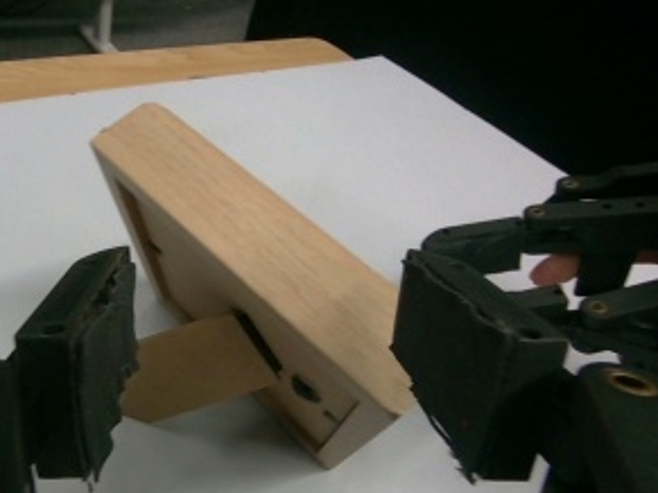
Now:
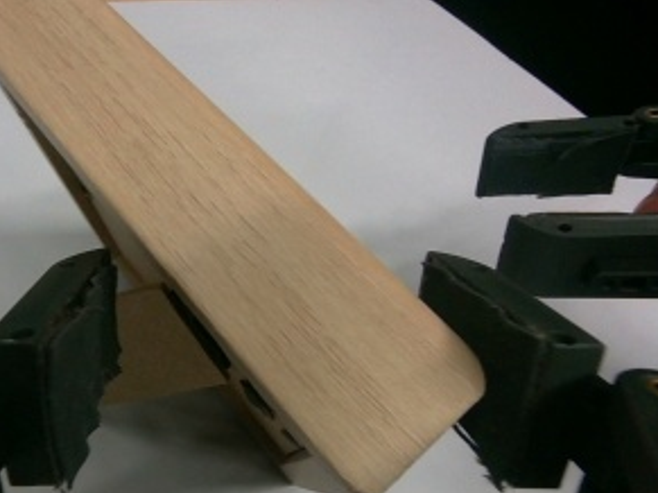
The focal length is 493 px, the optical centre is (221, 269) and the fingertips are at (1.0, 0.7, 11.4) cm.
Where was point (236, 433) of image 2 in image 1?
[277, 435]
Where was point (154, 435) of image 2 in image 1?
[206, 439]
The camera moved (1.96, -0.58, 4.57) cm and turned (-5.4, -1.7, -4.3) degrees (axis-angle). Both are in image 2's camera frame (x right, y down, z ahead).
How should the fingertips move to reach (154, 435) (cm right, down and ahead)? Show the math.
Same point in image 1: (206, 439)
Lens distortion: small
Corrected for the turn = (206, 439) rotated by (5.4, 1.7, 4.3) degrees = (210, 387)
Shift in x = 210 - 154 = 56 px
Pixels from centre = 210 - 221 = -11 px
Depth = (focal length * move right - pixels from centre * move ahead) / shift = (493 * 1.96 - (-11) * 4.57) / 56 = (966.28 - (-50.27)) / 56 = 1016.55 / 56 = 18.2 cm
Right of the camera = (x - centre x) * depth / focal length = (154 - 221) * 18.2 / 493 = -2.5 cm
Down from the camera = (y - centre y) * depth / focal length = (435 - 269) * 18.2 / 493 = 6.1 cm
Offset = (right, down, depth) - fingertips = (-2.5, 6.1, 18.2) - (1.0, 0.7, 11.4) = (-3.5, 5.4, 6.8) cm
Between the fingers? no
